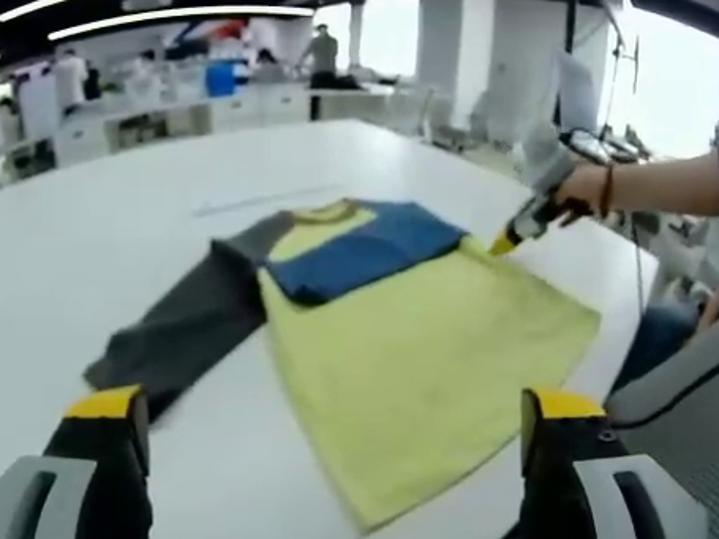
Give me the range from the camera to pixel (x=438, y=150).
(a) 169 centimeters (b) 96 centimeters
(b)
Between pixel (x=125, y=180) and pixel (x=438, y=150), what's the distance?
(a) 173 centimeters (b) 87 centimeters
(b)
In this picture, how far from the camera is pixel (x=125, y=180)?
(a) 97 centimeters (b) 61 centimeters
(b)
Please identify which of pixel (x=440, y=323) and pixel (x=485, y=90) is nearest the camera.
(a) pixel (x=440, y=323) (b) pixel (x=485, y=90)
(a)
